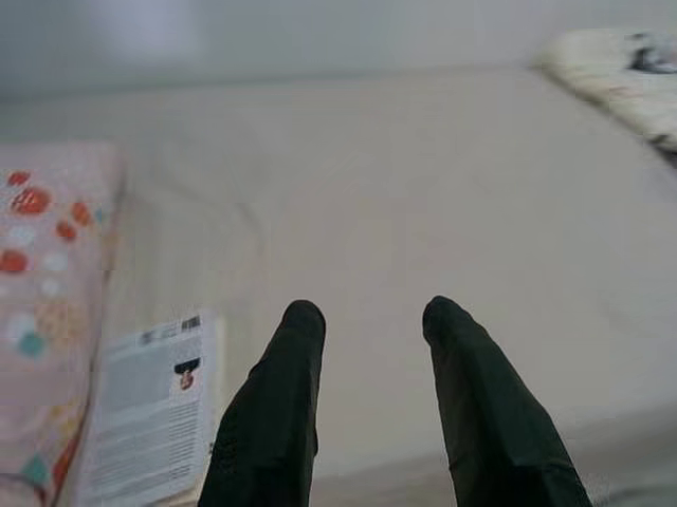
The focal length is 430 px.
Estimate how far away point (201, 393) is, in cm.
41.9
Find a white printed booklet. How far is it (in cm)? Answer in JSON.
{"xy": [149, 413], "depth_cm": 40.1}
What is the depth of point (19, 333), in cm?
38.1
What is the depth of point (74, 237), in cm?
48.7
